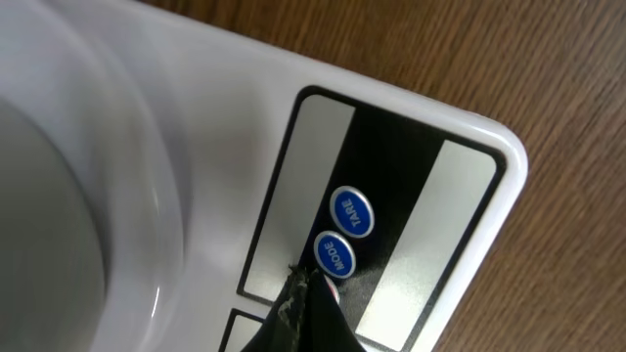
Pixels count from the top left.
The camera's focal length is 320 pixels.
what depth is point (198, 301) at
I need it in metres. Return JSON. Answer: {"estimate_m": 0.104}
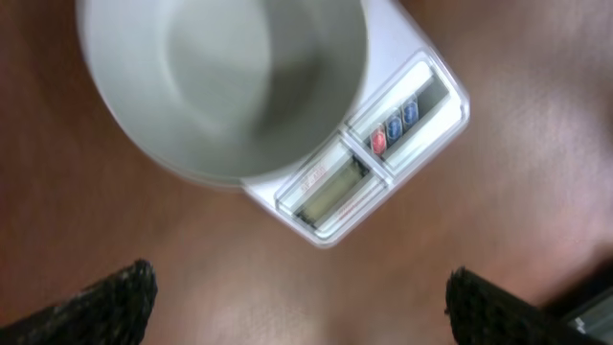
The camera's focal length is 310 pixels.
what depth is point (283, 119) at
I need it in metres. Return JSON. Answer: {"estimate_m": 0.185}
